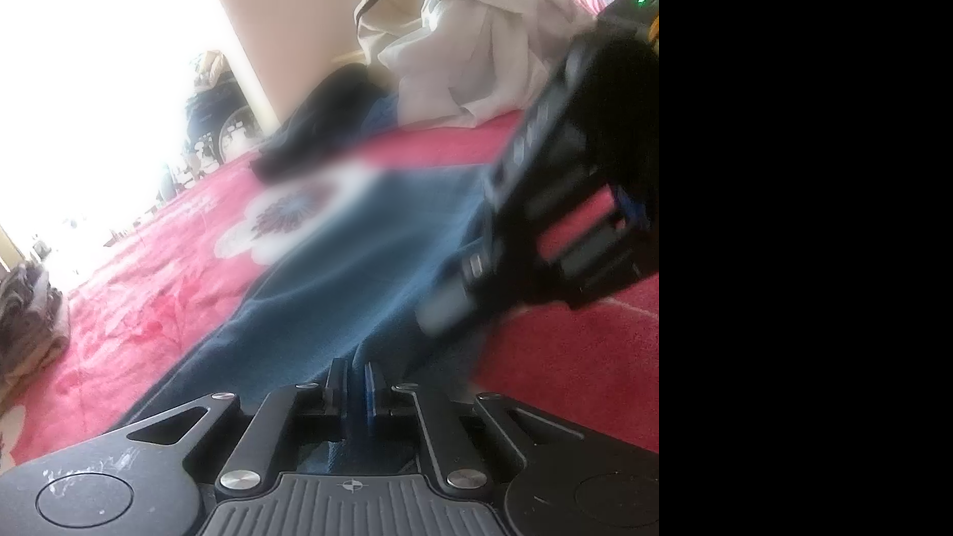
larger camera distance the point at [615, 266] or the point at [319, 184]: The point at [319, 184]
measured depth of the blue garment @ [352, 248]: 12 inches
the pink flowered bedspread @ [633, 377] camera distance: 6 inches
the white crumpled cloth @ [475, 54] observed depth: 20 inches
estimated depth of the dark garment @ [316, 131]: 24 inches
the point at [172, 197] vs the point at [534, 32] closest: The point at [534, 32]
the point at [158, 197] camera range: 93 inches
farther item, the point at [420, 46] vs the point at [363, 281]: The point at [420, 46]
